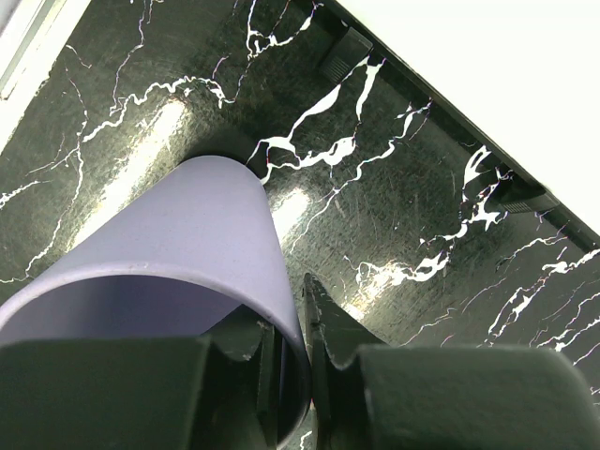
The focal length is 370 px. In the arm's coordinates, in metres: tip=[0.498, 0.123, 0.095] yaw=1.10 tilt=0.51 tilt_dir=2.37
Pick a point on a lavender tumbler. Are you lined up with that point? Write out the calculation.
Lavender tumbler: at (178, 244)
Where the gripper would land: (276, 212)
Error right in the picture ~ -0.037 m
Error up in the picture ~ 0.035 m (measured in the arm's xy plane; from this camera angle, the point appears below the landing spot)
Picture right, in the arm's axes = (cos(yaw), sin(yaw)) = (cos(1.10), sin(1.10)) = (0.454, 0.891)
Picture up, in the arm's axes = (-sin(yaw), cos(yaw)) = (-0.891, 0.454)
Move = error right * picture right + error up * picture up = -0.037 * (0.454, 0.891) + 0.035 * (-0.891, 0.454) = (-0.048, -0.017) m
Target = tip + move = (0.498, 0.123) + (-0.048, -0.017) = (0.450, 0.106) m
Length of the move = sqrt((-0.048)**2 + (-0.017)**2) = 0.051 m
Lined up (within 0.02 m)? 0.051 >= 0.02, so no
